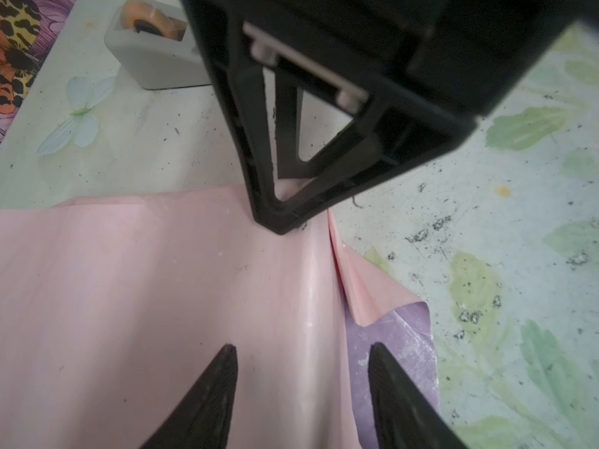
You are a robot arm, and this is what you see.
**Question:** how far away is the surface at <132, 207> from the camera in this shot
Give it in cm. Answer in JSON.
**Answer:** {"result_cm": 13.2}

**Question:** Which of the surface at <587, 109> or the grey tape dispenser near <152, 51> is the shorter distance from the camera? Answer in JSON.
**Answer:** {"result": "surface at <587, 109>"}

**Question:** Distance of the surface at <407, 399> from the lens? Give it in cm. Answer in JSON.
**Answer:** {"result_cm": 6.8}

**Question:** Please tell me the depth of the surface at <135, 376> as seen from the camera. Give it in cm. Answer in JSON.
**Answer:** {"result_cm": 11.0}

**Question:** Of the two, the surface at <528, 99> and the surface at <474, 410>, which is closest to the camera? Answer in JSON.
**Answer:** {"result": "surface at <474, 410>"}

